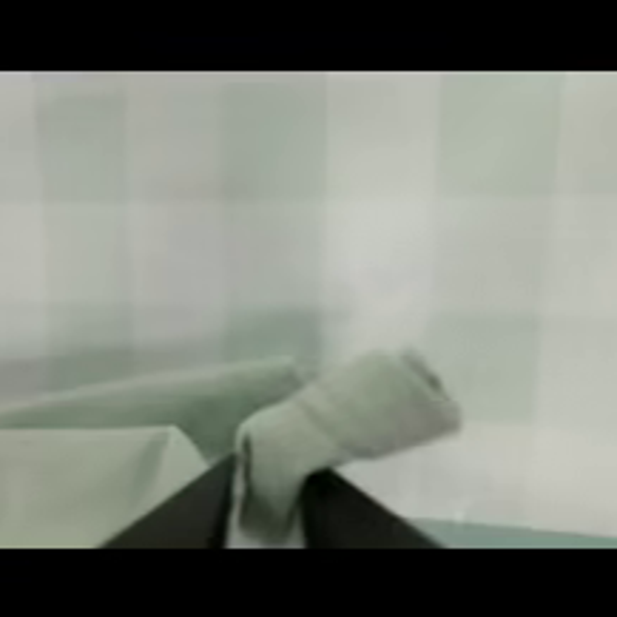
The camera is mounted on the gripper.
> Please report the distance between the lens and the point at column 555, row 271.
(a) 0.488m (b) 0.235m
b
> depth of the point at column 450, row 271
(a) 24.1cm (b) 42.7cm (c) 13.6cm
a
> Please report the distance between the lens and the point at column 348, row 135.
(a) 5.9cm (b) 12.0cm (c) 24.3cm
c
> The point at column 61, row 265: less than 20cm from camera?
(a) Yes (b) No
b
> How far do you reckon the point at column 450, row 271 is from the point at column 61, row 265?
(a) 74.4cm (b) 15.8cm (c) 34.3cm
b
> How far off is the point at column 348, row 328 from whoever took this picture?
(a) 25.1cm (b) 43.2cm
a
